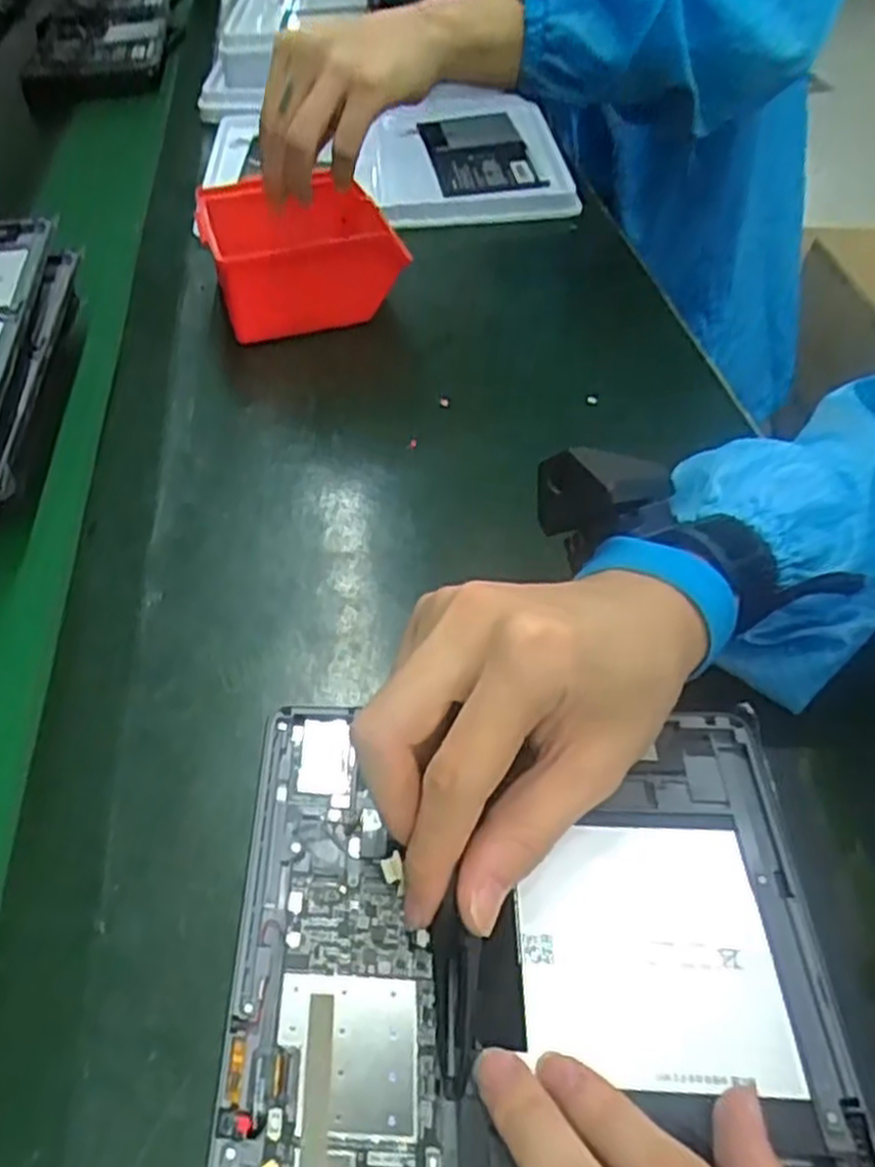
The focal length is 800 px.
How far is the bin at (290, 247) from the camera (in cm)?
57.2
